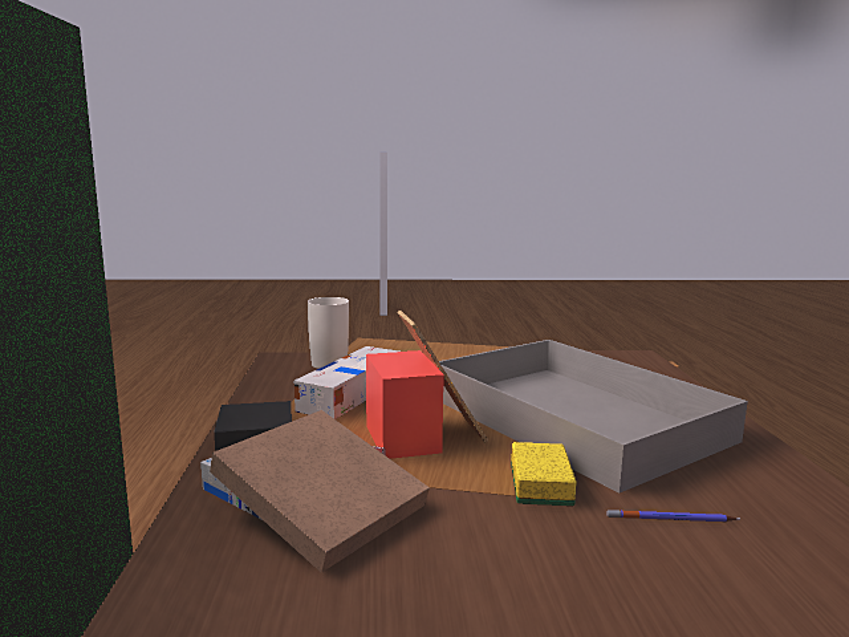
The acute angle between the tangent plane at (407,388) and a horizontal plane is 90°.
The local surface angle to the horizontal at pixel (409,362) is 0°.
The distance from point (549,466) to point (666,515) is 12.5 cm.
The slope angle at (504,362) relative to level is 90°.
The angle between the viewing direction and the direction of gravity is 76°.
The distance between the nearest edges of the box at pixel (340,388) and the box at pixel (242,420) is 2.0 cm.
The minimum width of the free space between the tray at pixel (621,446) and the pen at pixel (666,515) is 4.6 cm.
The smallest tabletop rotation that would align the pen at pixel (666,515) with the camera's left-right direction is 3°.
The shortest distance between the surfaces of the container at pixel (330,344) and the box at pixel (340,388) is 5.1 cm.
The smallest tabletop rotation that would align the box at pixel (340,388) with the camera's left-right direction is 64°.
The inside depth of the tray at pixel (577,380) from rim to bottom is 5.3 cm.
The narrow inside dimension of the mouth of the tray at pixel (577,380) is 23.7 cm.
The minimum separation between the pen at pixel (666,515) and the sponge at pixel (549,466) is 3.4 cm.
